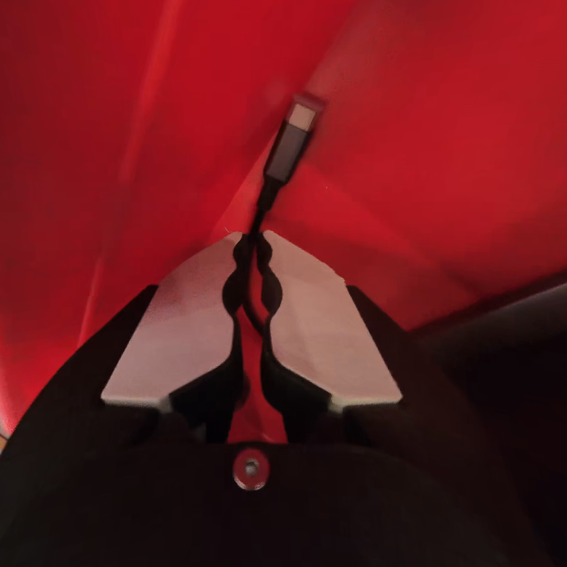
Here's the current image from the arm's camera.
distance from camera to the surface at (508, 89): 3.4 inches.
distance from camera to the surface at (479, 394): 5.7 inches.
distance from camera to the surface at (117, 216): 2.4 inches.
